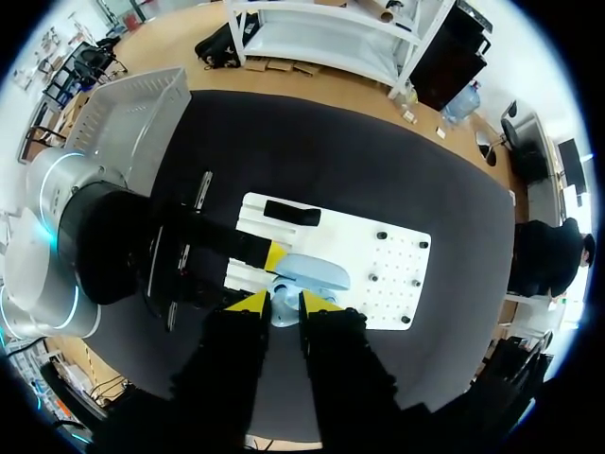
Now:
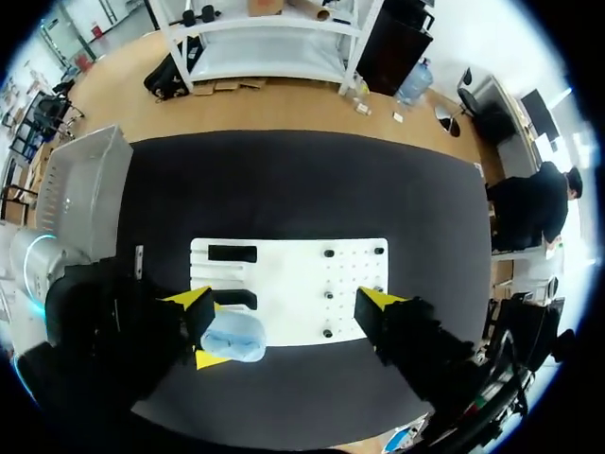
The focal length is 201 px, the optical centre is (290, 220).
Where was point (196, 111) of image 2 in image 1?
[247, 83]
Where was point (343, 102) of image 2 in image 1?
[392, 106]
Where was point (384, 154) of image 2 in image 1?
[438, 158]
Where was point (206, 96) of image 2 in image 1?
[258, 72]
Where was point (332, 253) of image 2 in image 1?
[385, 235]
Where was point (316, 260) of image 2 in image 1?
[368, 239]
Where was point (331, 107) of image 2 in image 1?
[381, 107]
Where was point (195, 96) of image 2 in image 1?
[246, 70]
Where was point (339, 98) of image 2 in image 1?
[388, 101]
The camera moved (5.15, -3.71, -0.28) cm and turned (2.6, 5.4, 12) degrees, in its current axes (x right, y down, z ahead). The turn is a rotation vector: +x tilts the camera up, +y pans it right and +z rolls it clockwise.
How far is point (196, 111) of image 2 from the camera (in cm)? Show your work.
In image 1: (247, 83)
Lens distortion: too large to triangulate
Estimated depth ≈ 111.5 cm
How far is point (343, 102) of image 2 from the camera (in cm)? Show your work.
In image 1: (392, 106)
Lens distortion: too large to triangulate
Estimated depth ≈ 119.7 cm
